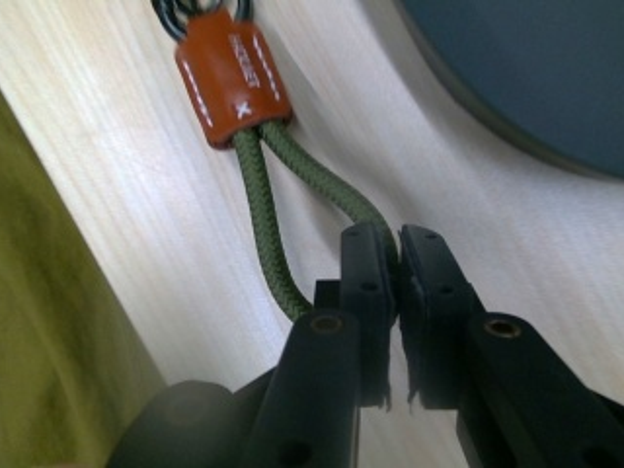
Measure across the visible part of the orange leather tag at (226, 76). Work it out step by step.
Physical size ≈ 2.6 cm
Endpoints: (188, 92), (271, 58)
Size in pixels = √((271 − 188)² + (92 − 58)²) = 90 px
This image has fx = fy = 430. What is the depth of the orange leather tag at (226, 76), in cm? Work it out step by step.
Depth = focal length × physical size / size in pixels = 430 × 2.6 / 90 = 12.4 cm
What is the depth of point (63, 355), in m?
0.200
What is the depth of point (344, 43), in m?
0.122
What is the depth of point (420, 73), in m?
0.120
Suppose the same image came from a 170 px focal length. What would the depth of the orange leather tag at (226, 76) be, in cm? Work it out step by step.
Depth = focal length × physical size / size in pixels = 170 × 2.6 / 90 = 4.9 cm
